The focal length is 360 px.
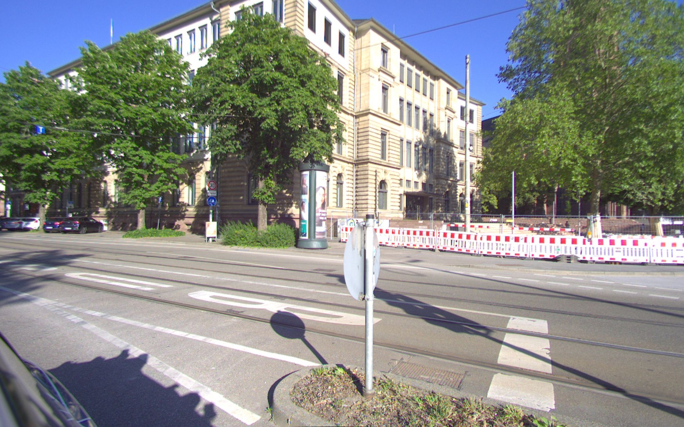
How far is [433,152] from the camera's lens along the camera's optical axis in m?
44.0

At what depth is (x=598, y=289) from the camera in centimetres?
813

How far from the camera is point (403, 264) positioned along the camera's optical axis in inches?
525

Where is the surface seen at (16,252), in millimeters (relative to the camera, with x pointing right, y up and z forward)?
(-14306, -1727, 15899)

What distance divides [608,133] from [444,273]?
25.0 m

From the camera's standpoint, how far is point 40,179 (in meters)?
32.6

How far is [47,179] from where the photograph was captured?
32258 millimetres

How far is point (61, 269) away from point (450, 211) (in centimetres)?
4291

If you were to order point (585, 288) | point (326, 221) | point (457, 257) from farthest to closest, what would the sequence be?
point (326, 221)
point (457, 257)
point (585, 288)

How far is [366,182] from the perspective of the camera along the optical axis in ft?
107

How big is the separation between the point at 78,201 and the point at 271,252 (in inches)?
1474

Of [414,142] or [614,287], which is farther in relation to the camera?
[414,142]

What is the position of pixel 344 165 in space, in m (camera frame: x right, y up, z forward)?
(0.73, 4.12, 32.52)

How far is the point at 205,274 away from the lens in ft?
31.2

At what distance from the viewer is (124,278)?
8755mm

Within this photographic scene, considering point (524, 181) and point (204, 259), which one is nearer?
point (204, 259)

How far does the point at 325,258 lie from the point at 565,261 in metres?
10.1

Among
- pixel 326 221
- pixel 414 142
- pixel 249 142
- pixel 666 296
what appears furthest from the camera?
pixel 414 142

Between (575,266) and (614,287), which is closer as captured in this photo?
(614,287)

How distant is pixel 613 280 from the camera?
9880 mm

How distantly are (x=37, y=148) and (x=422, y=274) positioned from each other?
37.2 m

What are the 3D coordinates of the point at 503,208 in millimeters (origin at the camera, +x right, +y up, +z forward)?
(34913, 699, 74276)

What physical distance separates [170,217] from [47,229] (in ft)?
35.8
